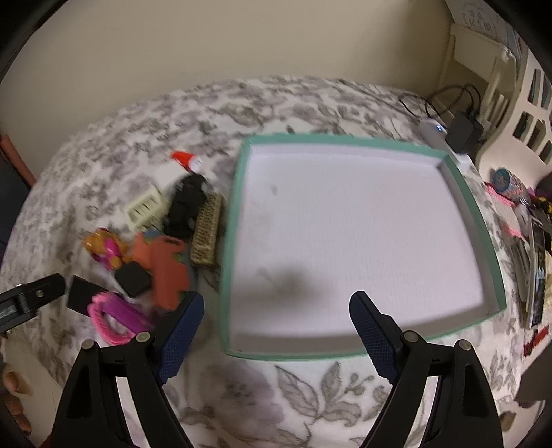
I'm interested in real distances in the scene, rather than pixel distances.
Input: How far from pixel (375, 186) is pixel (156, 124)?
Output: My estimate is 16.4 in.
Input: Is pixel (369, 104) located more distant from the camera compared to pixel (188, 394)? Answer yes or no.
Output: Yes
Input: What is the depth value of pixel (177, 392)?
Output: Roughly 5.3 in.
